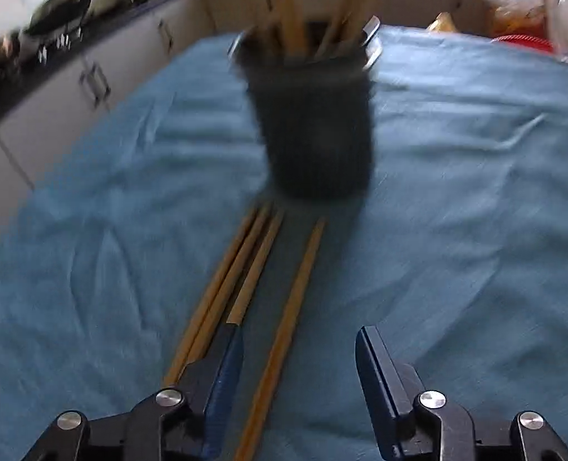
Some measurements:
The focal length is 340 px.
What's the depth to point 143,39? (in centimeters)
Estimated at 110.3 centimeters.

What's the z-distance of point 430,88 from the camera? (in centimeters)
Roughly 29.7 centimeters from the viewpoint.

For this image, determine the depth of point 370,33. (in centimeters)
I'd say 15.8 centimeters.

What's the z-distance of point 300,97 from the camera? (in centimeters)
I'd estimate 16.4 centimeters.

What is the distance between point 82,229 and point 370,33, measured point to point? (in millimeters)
approx 266 millimeters

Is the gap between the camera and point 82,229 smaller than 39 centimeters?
Yes

